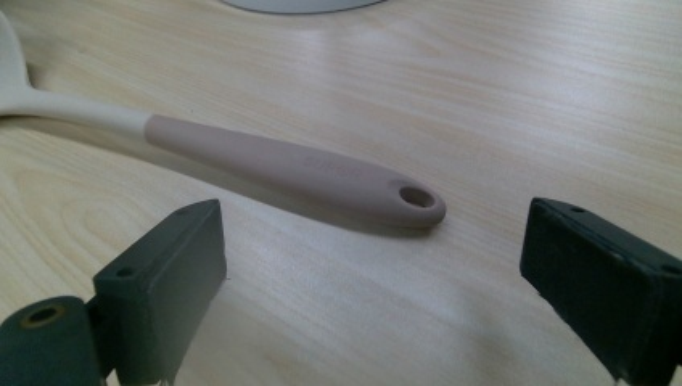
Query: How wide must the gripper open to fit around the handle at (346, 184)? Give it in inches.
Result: 0.7 inches
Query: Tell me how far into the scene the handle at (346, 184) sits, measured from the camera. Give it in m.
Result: 0.131 meters
